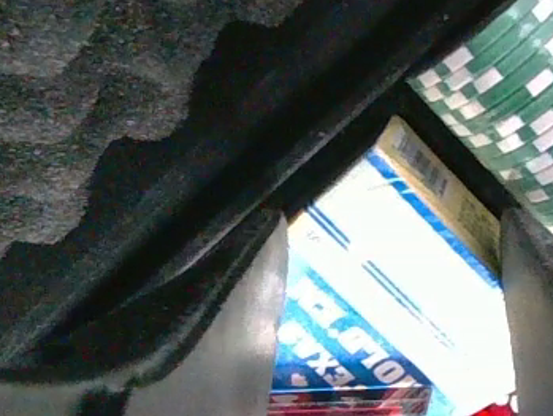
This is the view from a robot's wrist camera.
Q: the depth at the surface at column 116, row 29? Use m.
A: 0.111 m, roughly.
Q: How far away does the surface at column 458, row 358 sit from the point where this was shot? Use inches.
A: Depth: 6.2 in.
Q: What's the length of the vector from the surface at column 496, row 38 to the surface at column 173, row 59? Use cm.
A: Approximately 5.9 cm.
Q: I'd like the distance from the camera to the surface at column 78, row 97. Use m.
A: Roughly 0.116 m from the viewpoint.
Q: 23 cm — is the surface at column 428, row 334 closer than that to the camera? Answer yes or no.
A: yes
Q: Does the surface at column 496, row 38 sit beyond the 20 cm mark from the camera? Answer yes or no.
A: no
